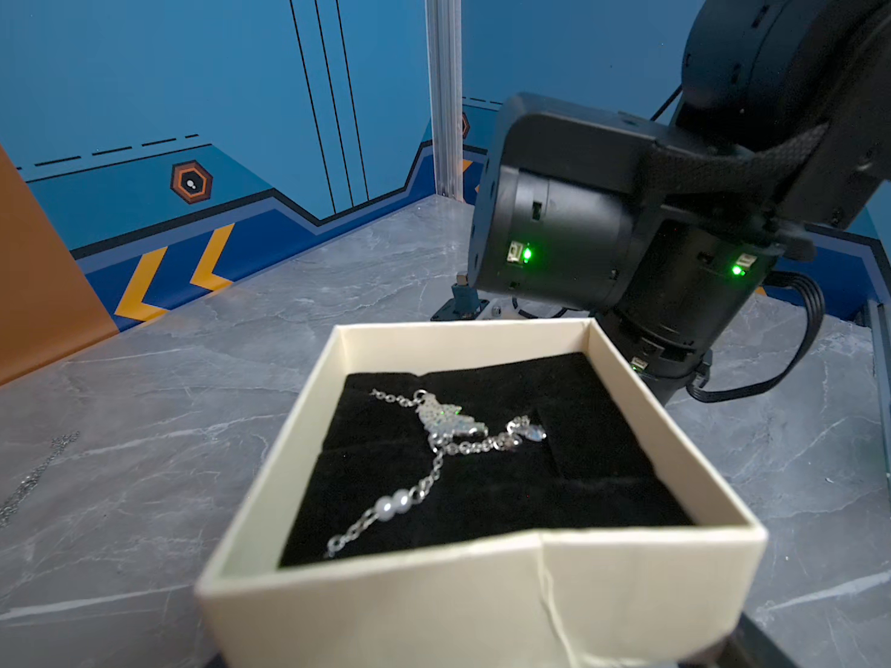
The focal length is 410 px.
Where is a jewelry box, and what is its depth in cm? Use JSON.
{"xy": [434, 622], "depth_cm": 5.9}
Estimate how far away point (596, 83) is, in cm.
62.6
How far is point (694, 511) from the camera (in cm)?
7.7
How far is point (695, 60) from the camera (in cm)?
16.7
